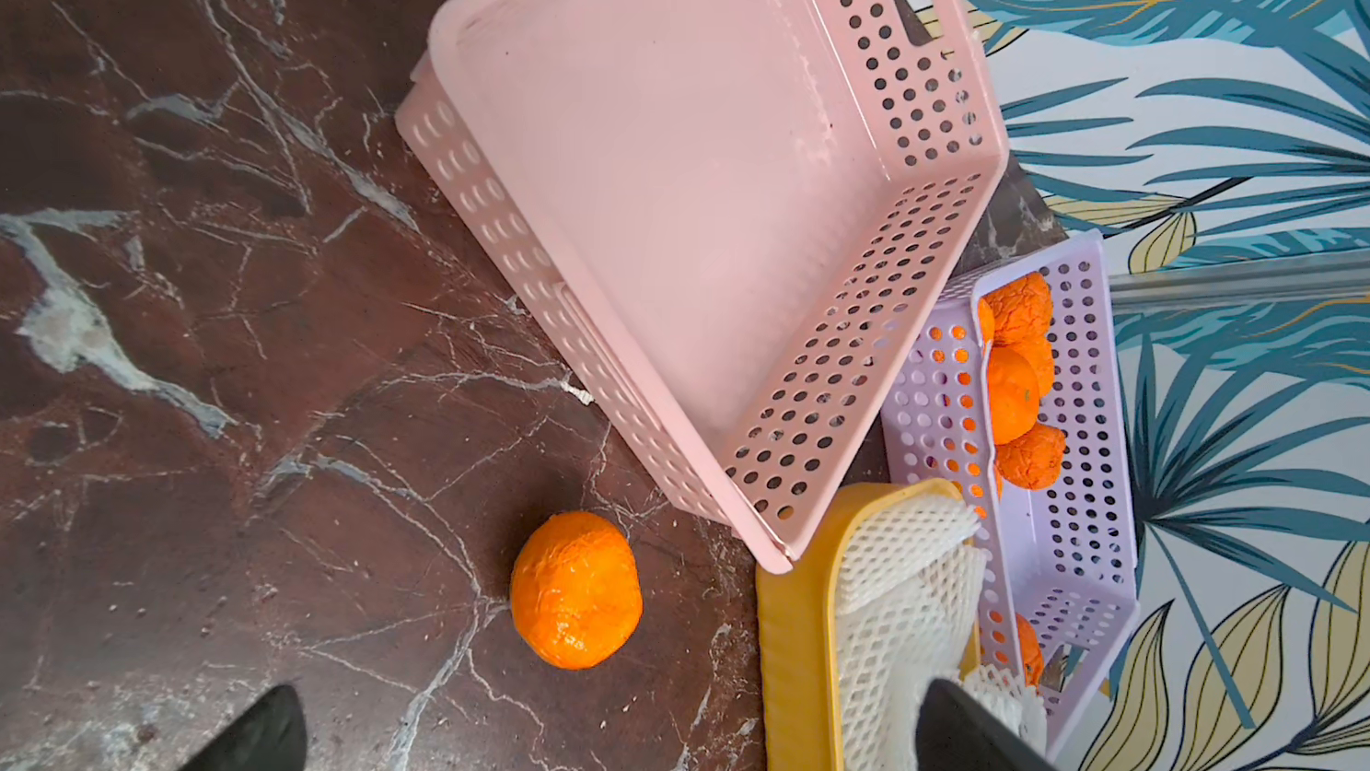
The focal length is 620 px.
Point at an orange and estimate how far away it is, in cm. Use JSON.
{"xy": [577, 591], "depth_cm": 26.7}
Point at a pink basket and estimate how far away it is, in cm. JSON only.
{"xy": [718, 169], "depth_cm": 37.5}
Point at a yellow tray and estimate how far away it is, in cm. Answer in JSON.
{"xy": [798, 641], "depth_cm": 35.0}
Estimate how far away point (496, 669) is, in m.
0.29
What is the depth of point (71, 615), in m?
0.20
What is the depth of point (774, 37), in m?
0.41
